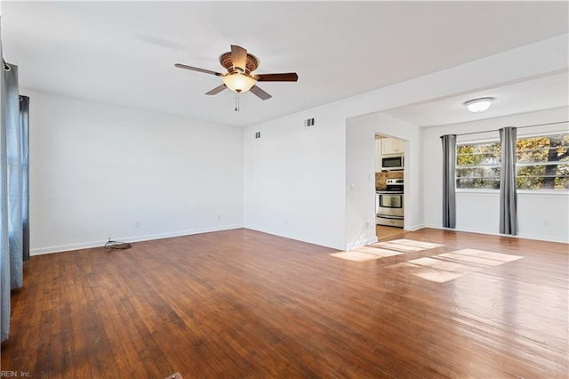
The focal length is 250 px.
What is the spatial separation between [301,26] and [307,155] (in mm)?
2998

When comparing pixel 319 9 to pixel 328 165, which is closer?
pixel 319 9

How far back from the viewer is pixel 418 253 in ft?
14.4

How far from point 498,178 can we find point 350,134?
408cm

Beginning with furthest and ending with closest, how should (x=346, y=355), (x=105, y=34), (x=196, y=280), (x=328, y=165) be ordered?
1. (x=328, y=165)
2. (x=196, y=280)
3. (x=105, y=34)
4. (x=346, y=355)

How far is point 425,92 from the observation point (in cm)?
339

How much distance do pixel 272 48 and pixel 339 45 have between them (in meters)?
0.71

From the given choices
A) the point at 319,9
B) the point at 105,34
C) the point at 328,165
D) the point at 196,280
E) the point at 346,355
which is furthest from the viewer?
the point at 328,165

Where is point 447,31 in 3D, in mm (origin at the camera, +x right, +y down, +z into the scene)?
(1559, -1508, 2412)

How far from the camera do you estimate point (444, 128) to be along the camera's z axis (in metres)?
6.63

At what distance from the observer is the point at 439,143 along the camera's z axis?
6.70 metres

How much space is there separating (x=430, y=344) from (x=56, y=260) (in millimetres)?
5079

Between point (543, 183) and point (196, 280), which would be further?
point (543, 183)

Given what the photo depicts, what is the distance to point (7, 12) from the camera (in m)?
2.14

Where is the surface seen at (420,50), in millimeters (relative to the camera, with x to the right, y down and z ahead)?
(1488, -1517, 2752)

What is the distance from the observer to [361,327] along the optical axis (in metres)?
2.12

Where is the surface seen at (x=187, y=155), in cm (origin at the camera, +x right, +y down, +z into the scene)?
(-227, -80, 589)

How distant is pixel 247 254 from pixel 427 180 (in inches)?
213

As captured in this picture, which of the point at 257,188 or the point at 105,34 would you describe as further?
the point at 257,188

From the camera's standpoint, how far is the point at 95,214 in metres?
4.74

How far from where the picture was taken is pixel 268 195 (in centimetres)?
620

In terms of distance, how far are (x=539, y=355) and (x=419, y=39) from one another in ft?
9.29

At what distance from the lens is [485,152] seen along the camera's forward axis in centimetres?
612
